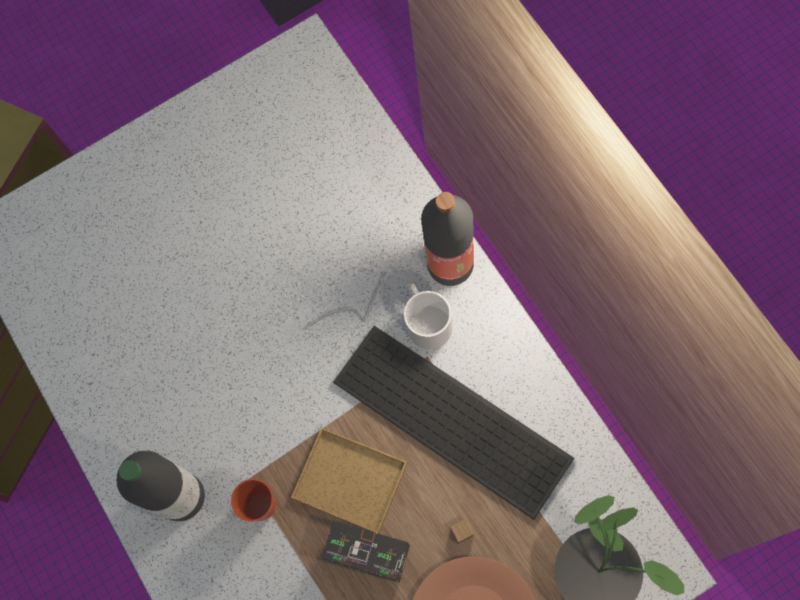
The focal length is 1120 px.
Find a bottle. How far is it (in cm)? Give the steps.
Pixel: (448, 239)
Opposite edges: (423, 240), (473, 237)
Size in pixels = sqrt((473 - 423)**2 + (240 - 237)**2) = 50 px
True size ~ 8.5 cm
Depth = focal length * true size / size in pixels = 1120 * 8.5 / 50 = 190.4 cm
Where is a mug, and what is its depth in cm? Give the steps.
Pixel: (428, 318)
Opposite edges: (428, 291), (428, 348)
Size in pixels = 348 - 291 = 57 px
True size ~ 10.3 cm
Depth = focal length * true size / size in pixels = 1120 * 10.3 / 57 = 202.4 cm
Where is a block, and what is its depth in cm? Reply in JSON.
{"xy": [462, 531], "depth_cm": 193.0}
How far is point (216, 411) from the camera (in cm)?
205.6
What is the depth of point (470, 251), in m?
1.98
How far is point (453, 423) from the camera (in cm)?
200.0
